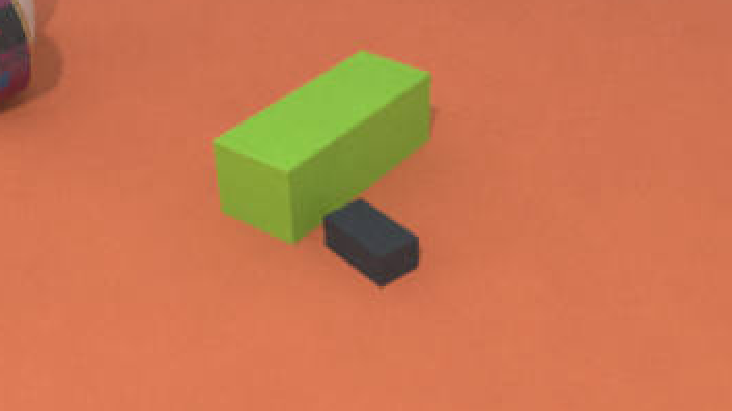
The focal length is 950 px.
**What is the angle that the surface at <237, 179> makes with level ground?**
90°

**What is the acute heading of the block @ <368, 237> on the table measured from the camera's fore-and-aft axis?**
39°

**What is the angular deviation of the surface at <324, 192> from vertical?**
0°

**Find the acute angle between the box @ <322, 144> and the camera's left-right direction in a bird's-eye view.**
53°

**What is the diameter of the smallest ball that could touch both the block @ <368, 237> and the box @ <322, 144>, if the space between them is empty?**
1.1 cm

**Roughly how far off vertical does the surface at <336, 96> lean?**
90°

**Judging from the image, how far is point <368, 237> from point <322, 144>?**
4.9 cm

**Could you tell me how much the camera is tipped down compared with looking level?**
35°

